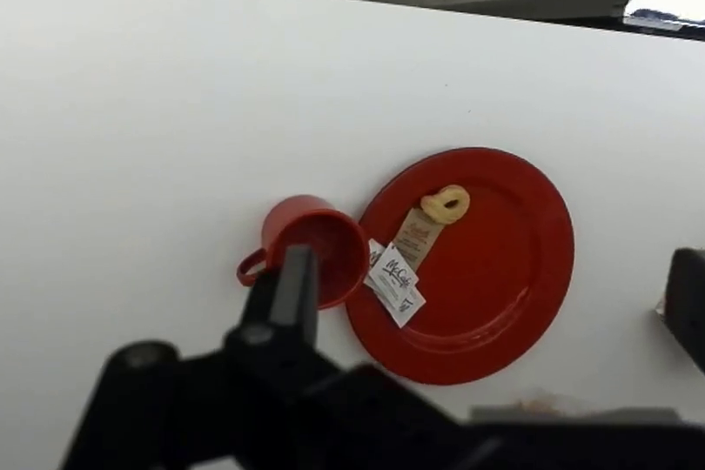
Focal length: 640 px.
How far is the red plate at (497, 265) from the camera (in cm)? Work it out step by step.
Physical span ≈ 25.9 cm
Edges: (442, 384), (483, 148)
Span in the image = √((483 − 442)² + (384 − 148)²) = 240 px
Distance from the camera = focal length × physical span ÷ span in the image = 640 × 25.9 ÷ 240 = 69.1 cm
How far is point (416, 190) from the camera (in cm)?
62.6
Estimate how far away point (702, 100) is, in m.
0.714
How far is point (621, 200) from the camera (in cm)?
71.4
